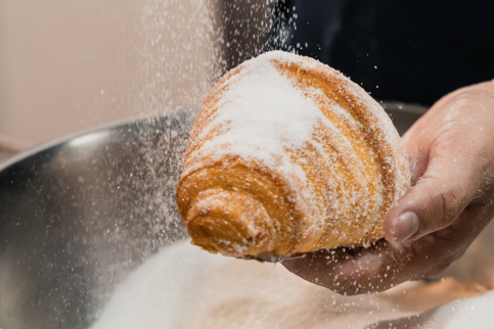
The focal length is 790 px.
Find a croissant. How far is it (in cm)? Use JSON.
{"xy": [288, 161], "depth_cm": 35.2}
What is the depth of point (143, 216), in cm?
50.5
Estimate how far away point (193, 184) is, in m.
0.356
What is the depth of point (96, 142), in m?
0.507
